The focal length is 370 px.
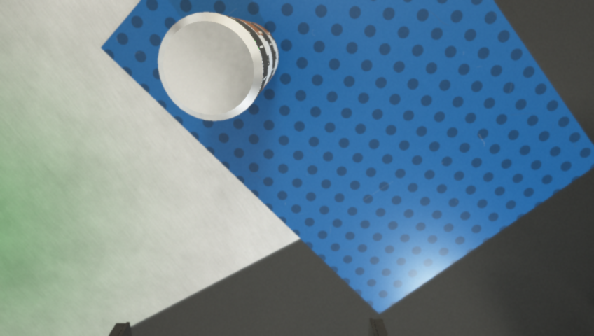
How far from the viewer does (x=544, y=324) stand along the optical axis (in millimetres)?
1354

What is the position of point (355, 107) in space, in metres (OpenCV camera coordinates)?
(0.052, -0.053, 0.321)

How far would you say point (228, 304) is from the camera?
134.9 centimetres

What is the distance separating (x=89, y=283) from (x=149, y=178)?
14.5 cm

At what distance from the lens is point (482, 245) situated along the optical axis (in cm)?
124.8

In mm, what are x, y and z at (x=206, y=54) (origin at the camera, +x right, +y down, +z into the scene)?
(-44, -55, 179)

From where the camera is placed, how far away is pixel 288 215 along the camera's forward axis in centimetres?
35.8

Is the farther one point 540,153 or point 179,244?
point 179,244

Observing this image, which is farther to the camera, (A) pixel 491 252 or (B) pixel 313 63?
(A) pixel 491 252

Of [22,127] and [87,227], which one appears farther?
[87,227]

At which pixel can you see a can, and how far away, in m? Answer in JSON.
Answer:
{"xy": [216, 64], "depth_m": 0.181}

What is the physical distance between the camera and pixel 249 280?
4.301ft

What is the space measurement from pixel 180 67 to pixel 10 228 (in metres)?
0.318

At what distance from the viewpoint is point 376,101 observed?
1.047 ft

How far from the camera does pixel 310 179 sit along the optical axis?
345mm

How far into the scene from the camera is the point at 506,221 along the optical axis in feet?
1.167

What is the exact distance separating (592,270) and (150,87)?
1.554 meters

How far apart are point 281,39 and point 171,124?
4.87 inches
